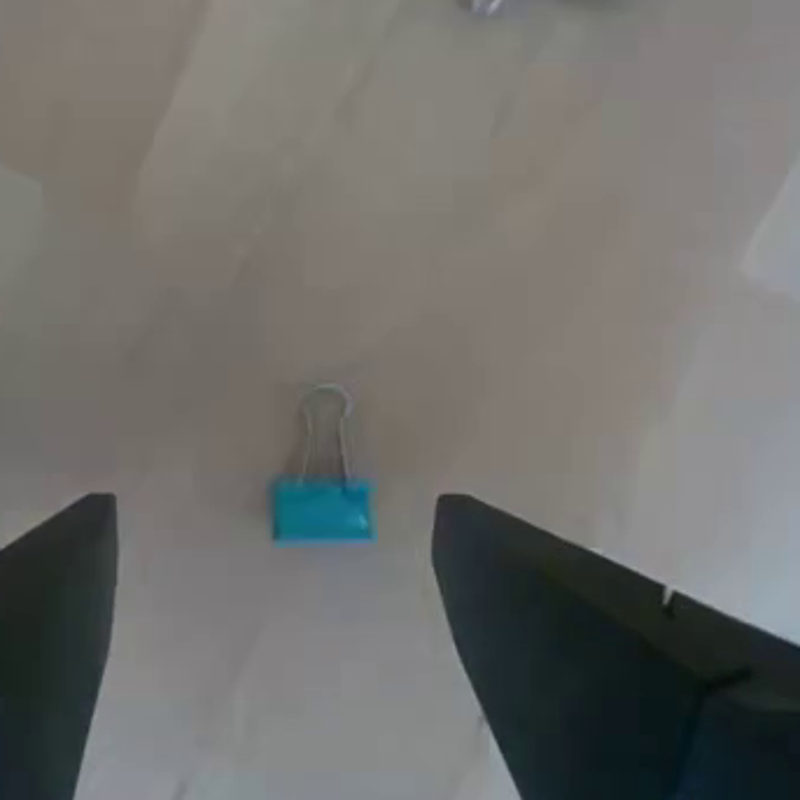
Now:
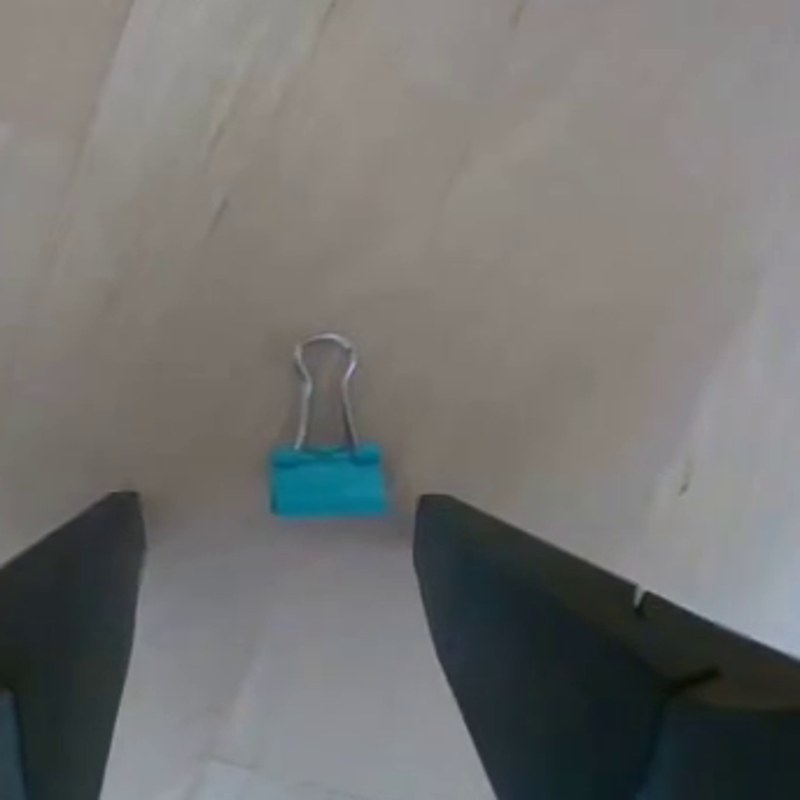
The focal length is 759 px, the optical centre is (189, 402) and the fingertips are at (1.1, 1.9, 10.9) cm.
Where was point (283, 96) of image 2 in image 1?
[304, 177]
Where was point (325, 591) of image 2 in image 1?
[314, 607]
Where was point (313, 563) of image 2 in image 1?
[305, 582]
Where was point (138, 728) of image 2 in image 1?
[128, 730]
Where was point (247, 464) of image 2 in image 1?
[250, 494]
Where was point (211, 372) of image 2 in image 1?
[224, 414]
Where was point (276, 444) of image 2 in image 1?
[279, 477]
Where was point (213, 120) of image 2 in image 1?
[240, 192]
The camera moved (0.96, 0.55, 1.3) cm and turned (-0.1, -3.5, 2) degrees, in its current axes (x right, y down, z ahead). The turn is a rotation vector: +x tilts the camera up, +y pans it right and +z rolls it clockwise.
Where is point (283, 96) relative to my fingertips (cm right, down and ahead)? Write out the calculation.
Match in image 1: (304, 177)
Lens distortion: small
Without the rotation = (304, 177) rotated by (0.1, 3.5, -2) degrees = (344, 168)
Parallax in y = 168 - 96 = 72 px
Pixels from centre = 168 - 402 = -234 px
Depth = (focal length * move down - pixels from centre * move ahead) / parallax = (759 * 0.55 - (-234) * 1.3) / 72 = (417.45 - (-304.2)) / 72 = 721.65 / 72 = 10.0 cm
Right of the camera = (x - centre x) * depth / focal length = (283 - 189) * 10.0 / 759 = 1.2 cm
Down from the camera = (y - centre y) * depth / focal length = (96 - 402) * 10.0 / 759 = -4.0 cm
Offset = (right, down, depth) - fingertips = (1.2, -4.0, 10.0) - (1.1, 1.9, 10.9) = (0.1, -5.9, -0.9) cm
Would closing now pinch that exact spot? no
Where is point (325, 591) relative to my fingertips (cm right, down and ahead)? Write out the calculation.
Match in image 1: (314, 607)
Lens distortion: small
Without the rotation = (314, 607) rotated by (0.1, 3.5, -2) degrees = (369, 603)
Parallax in x = 369 - 325 = 44 px
Pixels from centre = 369 - 189 = 180 px
Depth = (focal length * move right - pixels from centre * move ahead) / parallax = (759 * 0.96 - 180 * 1.3) / 44 = (728.64 - 234) / 44 = 494.64 / 44 = 11.2 cm
Right of the camera = (x - centre x) * depth / focal length = (325 - 189) * 11.2 / 759 = 2.0 cm
Down from the camera = (y - centre y) * depth / focal length = (591 - 402) * 11.2 / 759 = 2.8 cm
Offset = (right, down, depth) - fingertips = (2.0, 2.8, 11.2) - (1.1, 1.9, 10.9) = (0.9, 0.9, 0.3) cm
Would closing now pinch that exact spot? yes
